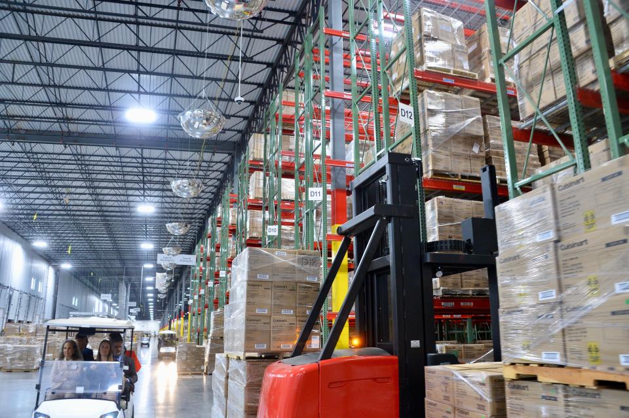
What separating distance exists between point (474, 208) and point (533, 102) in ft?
8.01

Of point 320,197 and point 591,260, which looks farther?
point 320,197

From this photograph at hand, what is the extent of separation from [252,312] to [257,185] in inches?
328

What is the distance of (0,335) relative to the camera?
26.9 metres

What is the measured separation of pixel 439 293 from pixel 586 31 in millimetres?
3694

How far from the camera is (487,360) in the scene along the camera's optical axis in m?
5.83

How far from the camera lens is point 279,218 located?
1203 centimetres

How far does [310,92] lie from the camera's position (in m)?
10.8

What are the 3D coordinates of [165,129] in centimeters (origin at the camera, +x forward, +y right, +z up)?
(2183, -667, 355)

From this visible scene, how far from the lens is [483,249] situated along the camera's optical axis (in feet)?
13.4

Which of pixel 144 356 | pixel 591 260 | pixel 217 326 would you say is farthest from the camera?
pixel 144 356

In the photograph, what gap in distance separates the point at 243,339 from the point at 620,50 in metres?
5.97

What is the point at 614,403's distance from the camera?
2346mm

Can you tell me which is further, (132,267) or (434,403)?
(132,267)

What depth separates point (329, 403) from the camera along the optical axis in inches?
121

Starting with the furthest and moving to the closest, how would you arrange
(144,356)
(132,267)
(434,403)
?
(132,267) → (144,356) → (434,403)

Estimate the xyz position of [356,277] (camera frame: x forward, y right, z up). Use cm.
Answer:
(339, 29, -48)

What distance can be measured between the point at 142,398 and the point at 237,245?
6290mm

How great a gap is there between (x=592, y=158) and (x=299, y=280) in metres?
4.66

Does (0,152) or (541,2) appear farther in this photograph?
(0,152)

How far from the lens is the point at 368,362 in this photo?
3.23 meters

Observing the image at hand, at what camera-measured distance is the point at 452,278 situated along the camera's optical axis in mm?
6953

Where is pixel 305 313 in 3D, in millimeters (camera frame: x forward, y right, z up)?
(7895, -143, -1685)
